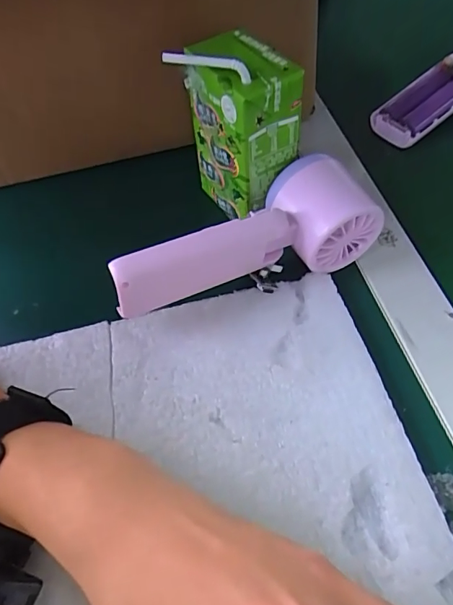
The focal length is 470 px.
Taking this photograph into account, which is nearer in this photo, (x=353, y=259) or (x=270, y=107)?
(x=270, y=107)

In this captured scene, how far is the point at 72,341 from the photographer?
285 millimetres

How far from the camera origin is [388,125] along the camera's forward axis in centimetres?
38.2

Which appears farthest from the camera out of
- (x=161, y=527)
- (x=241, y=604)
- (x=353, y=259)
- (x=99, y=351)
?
(x=353, y=259)

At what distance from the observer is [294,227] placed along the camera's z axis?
0.28 m

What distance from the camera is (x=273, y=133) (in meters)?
0.28

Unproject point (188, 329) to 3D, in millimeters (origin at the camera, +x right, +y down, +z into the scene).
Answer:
(-23, 16, 286)

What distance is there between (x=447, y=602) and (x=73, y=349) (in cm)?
22.5

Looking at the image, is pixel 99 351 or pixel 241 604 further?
pixel 99 351

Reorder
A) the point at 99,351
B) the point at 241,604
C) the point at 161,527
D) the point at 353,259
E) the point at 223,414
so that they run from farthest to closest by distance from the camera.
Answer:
the point at 353,259
the point at 99,351
the point at 223,414
the point at 161,527
the point at 241,604

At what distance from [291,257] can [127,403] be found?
13.5 cm

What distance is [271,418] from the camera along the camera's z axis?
24.8cm

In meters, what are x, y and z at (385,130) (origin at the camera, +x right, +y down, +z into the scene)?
(0.129, -0.140, 0.385)

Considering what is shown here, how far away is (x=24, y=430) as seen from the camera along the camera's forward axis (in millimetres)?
195

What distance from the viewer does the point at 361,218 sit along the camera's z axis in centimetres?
27.5

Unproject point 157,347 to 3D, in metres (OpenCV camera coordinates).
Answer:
(-0.041, 0.027, 0.279)

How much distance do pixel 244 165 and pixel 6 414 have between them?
184 millimetres

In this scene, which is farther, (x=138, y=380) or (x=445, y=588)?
(x=138, y=380)

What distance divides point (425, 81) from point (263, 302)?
0.25 metres

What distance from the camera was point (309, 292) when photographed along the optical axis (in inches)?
11.59

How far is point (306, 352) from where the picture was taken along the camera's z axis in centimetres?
26.9

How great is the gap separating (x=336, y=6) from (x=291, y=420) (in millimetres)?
506

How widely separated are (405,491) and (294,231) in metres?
0.15
